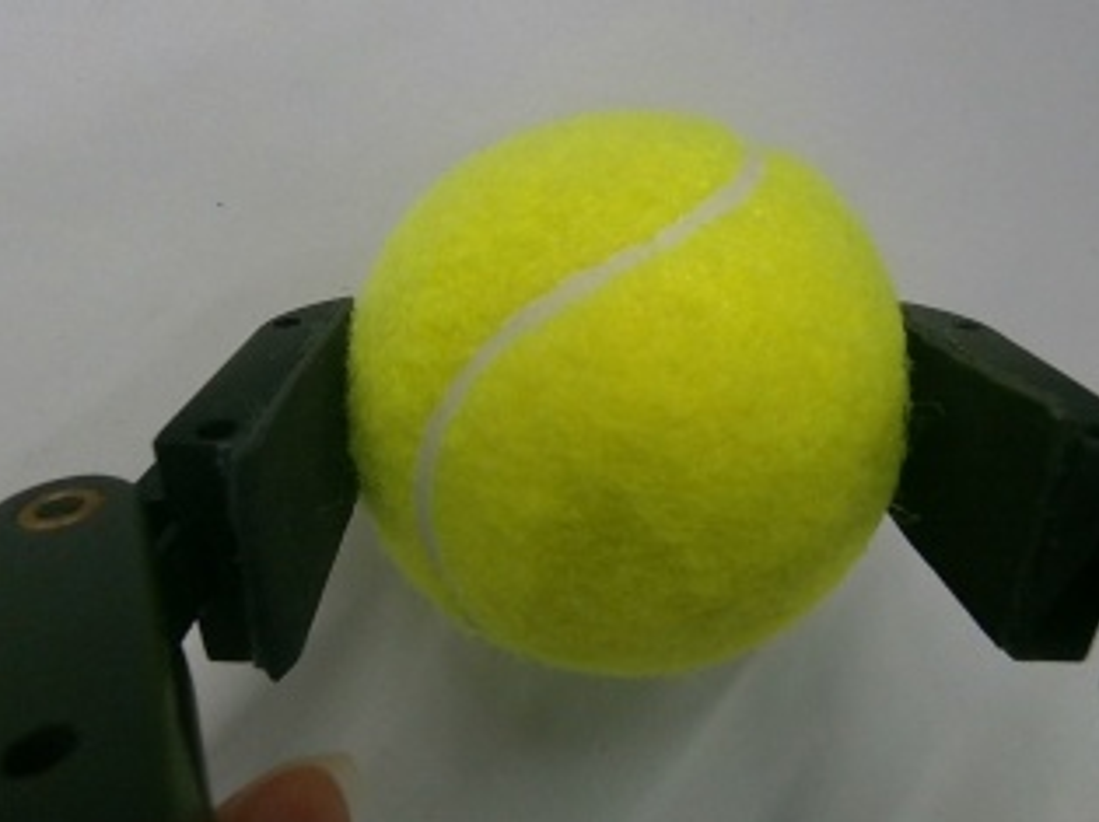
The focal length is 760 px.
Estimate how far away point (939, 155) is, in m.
0.161
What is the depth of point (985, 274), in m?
0.152
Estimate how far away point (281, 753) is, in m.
0.102
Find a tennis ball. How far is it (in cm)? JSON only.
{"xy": [624, 390], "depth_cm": 5.8}
